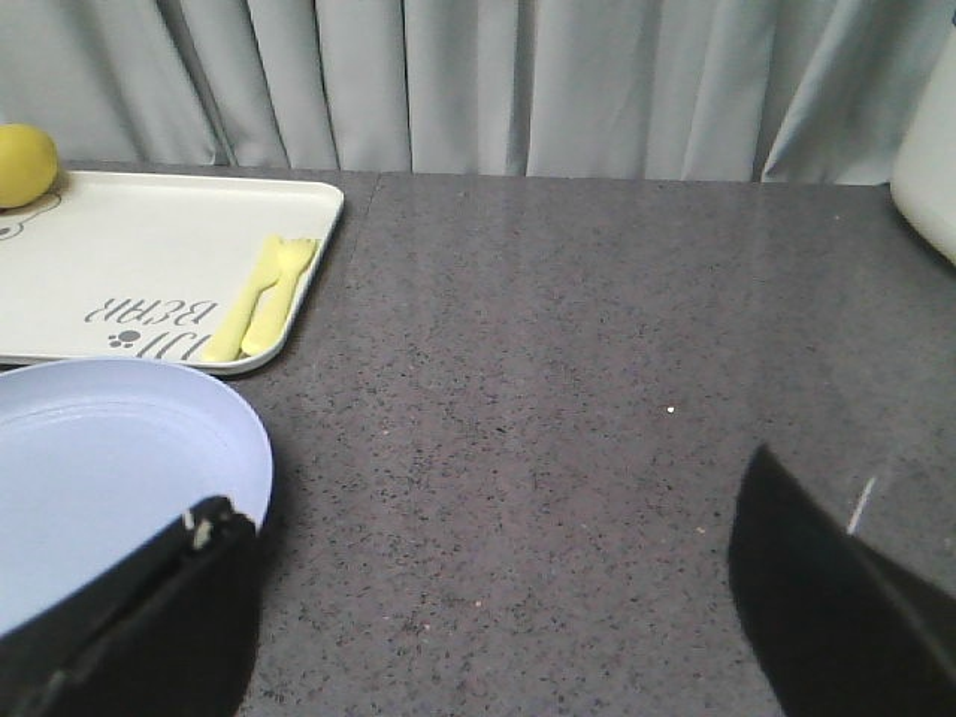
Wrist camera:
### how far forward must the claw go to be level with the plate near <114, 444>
268 millimetres

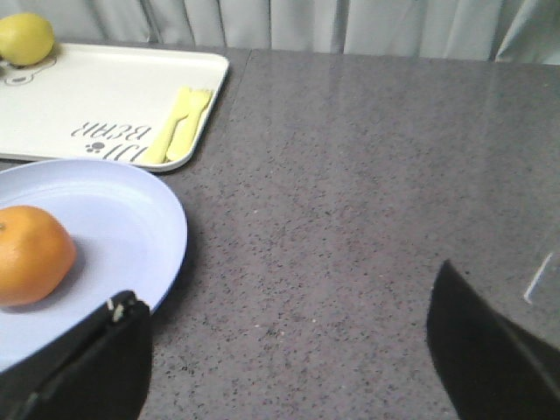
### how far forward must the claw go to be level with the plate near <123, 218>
258 millimetres

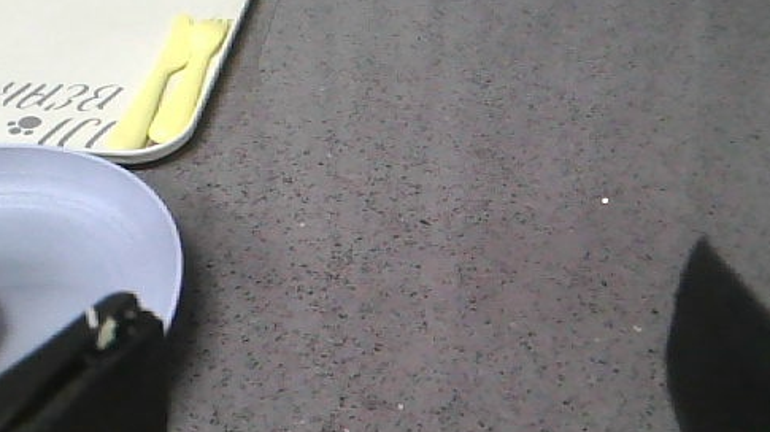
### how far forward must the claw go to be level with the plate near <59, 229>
272 millimetres

